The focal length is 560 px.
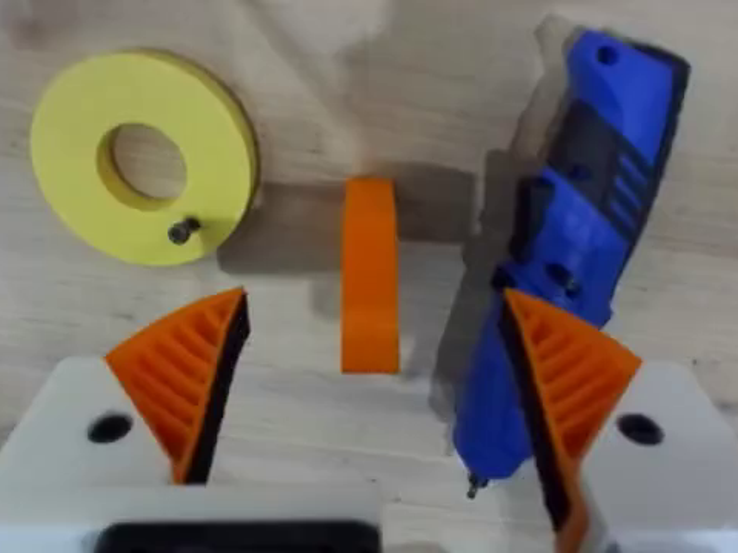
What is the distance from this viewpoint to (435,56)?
8.79 inches

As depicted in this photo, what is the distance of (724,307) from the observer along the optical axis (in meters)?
0.281

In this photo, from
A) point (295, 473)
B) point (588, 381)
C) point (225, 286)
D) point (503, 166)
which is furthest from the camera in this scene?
point (295, 473)

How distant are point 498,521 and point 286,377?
167mm

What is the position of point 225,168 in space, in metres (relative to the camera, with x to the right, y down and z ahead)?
(-0.058, -0.044, 0.226)

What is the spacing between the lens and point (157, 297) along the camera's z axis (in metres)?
0.272

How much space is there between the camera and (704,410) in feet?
0.353

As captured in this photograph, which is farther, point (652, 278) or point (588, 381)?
point (652, 278)

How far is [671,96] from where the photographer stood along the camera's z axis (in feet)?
0.654

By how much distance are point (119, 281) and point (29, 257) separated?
4.1cm

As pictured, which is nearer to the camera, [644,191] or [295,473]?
[644,191]

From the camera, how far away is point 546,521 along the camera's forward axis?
351 millimetres

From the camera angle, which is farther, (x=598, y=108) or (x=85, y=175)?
(x=85, y=175)

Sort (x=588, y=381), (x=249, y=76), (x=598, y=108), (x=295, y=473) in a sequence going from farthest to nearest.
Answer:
(x=295, y=473) → (x=249, y=76) → (x=598, y=108) → (x=588, y=381)

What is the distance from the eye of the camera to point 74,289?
27.0 cm

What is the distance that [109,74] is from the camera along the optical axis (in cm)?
20.9

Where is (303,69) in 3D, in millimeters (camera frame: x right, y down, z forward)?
(-26, -83, 225)

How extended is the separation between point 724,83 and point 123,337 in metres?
0.296

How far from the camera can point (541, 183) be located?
0.221m

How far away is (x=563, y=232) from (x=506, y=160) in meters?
0.044

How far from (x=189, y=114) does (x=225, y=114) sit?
14mm

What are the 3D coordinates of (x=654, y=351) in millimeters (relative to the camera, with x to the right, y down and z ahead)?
(146, 38, 292)

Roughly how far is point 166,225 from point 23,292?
9.2 cm
